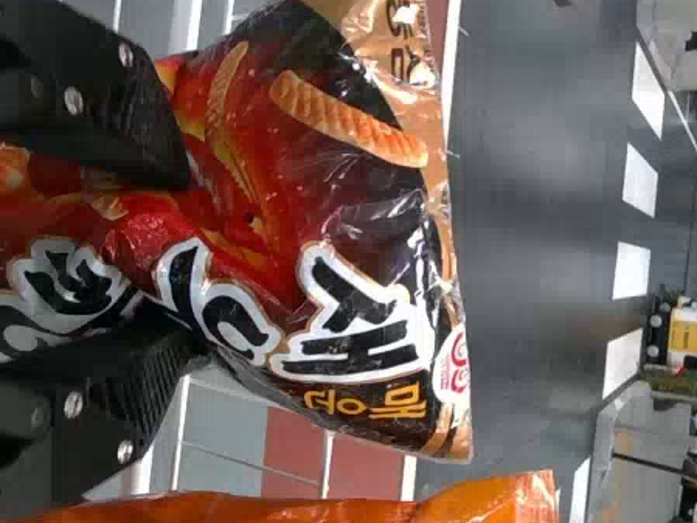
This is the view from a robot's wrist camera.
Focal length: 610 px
- sensor-to-pixel (334, 55) distance: 5.9 inches.
- measured depth of pixel (562, 100): 142.1 inches.
- farther one between pixel (145, 140) and pixel (440, 13): Pixel (440, 13).
- pixel (260, 101) camera range: 6.0 inches.
- measured depth of pixel (314, 295): 6.0 inches.
- pixel (381, 232) distance from viewpoint: 6.0 inches.
